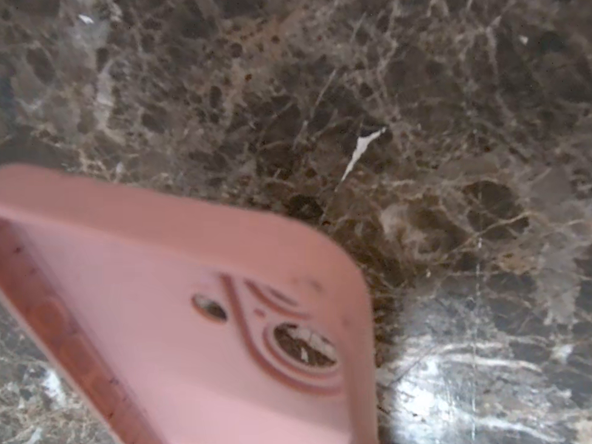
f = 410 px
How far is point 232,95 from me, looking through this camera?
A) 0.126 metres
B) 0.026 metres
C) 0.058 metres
A) 0.126 metres
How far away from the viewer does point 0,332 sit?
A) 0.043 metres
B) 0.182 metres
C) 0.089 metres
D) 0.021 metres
B) 0.182 metres
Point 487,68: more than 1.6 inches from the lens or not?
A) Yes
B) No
A) Yes
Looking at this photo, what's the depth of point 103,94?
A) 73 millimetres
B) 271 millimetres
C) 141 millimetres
C) 141 millimetres
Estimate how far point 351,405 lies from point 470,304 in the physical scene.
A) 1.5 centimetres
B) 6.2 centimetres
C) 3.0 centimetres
B) 6.2 centimetres
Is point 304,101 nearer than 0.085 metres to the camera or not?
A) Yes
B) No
B) No
